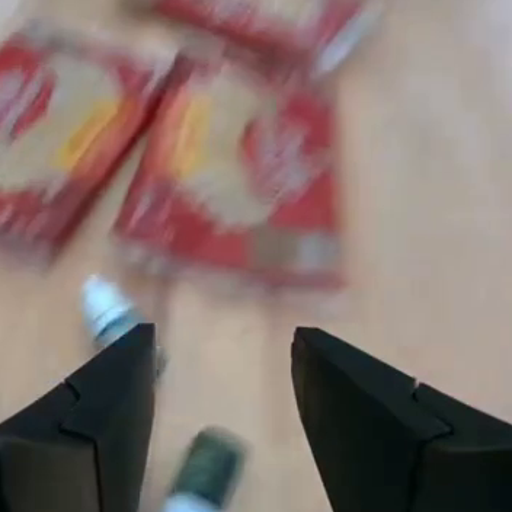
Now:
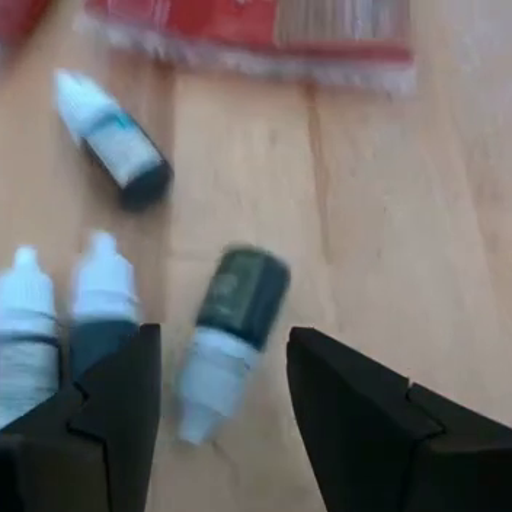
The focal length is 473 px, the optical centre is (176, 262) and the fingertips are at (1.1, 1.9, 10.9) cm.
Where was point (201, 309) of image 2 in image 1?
[180, 475]
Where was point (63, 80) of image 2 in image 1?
[90, 283]
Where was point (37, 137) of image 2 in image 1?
[65, 322]
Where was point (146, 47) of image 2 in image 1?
[153, 262]
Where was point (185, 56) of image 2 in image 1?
[182, 273]
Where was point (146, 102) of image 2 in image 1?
[151, 304]
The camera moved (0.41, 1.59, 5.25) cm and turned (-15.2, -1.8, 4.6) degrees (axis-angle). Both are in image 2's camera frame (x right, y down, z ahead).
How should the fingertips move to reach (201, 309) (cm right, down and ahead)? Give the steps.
Same point in image 1: (180, 475)
Lens distortion: small, but the parallax is too slight for a reliable depth
Depth: about 12.3 cm
Right of the camera = (x - centre x) * depth / focal length = (201 - 176) * 12.3 / 473 = 0.7 cm
Down from the camera = (y - centre y) * depth / focal length = (309 - 262) * 12.3 / 473 = 1.2 cm
From the fingertips = (right, down, depth) - fingertips = (0.7, 1.2, 12.3) - (1.1, 1.9, 10.9) = (-0.4, -0.7, 1.4) cm
Is that point where the fingertips would close? no
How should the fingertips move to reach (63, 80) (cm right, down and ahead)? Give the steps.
Same point in image 1: (90, 283)
Lens distortion: small
With the camera's turn undone = (90, 283) rotated by (15.2, 1.8, -4.6) degrees = (100, 163)
Disparity in y = 163 - 80 = 83 px
Pixels from centre = 163 - 262 = -99 px
Depth = (focal length * move down - pixels from centre * move ahead) / disparity = (473 * 1.59 - (-99) * 5.25) / 83 = (752.07 - (-519.75)) / 83 = 1271.82 / 83 = 15.3 cm
Right of the camera = (x - centre x) * depth / focal length = (63 - 176) * 15.3 / 473 = -3.7 cm
Down from the camera = (y - centre y) * depth / focal length = (80 - 262) * 15.3 / 473 = -5.9 cm
From the fingertips = (right, down, depth) - fingertips = (-3.7, -5.9, 15.3) - (1.1, 1.9, 10.9) = (-4.8, -7.8, 4.4) cm
Is that point where the fingertips would close? no
